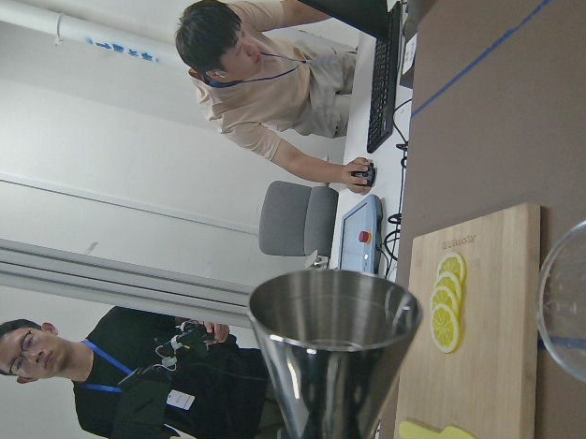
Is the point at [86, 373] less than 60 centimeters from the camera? No.
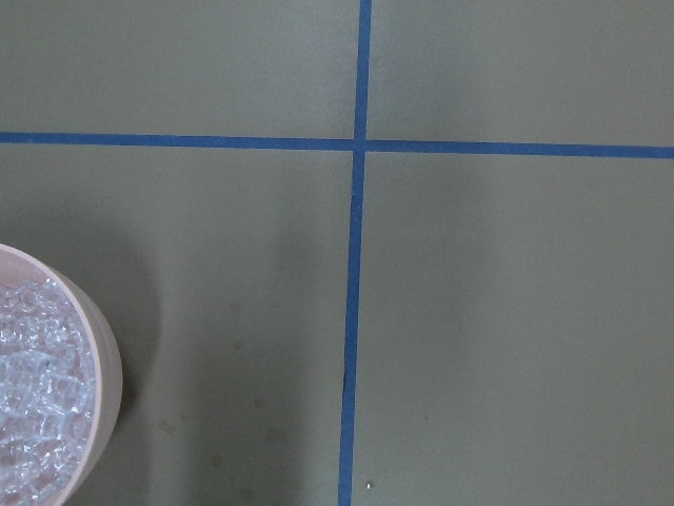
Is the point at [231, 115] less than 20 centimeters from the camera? No.
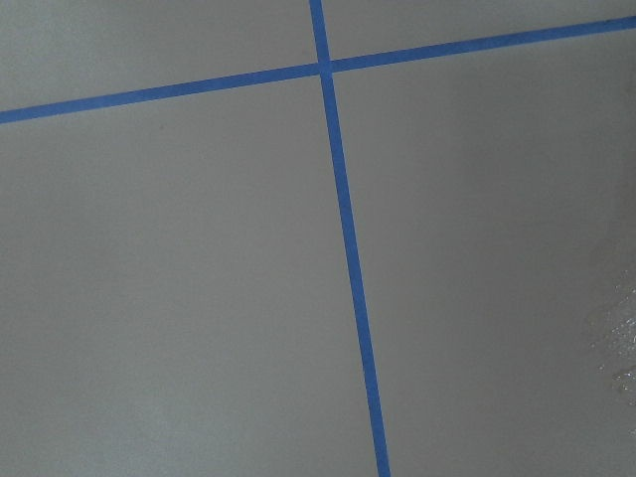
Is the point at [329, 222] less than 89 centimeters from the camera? Yes.
